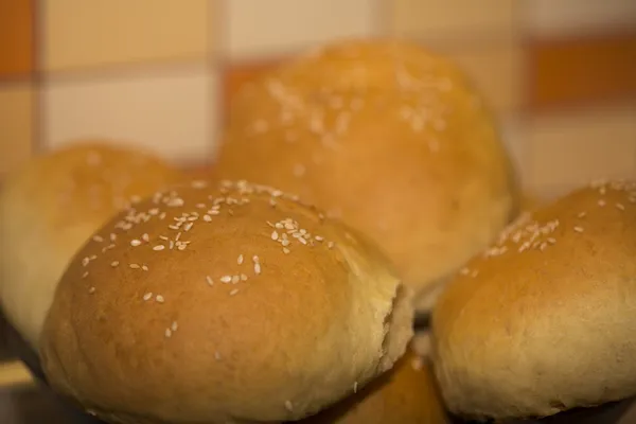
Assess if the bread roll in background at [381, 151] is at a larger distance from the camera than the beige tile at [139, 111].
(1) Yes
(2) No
2
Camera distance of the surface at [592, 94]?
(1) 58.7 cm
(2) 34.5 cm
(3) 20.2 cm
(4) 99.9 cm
1
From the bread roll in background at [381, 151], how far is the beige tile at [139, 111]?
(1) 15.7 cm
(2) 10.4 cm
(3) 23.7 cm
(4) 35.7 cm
1
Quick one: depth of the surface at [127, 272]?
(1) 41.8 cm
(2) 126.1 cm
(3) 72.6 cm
1
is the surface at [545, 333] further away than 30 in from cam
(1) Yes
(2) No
2
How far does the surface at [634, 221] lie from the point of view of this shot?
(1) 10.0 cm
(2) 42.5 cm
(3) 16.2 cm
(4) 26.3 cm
2
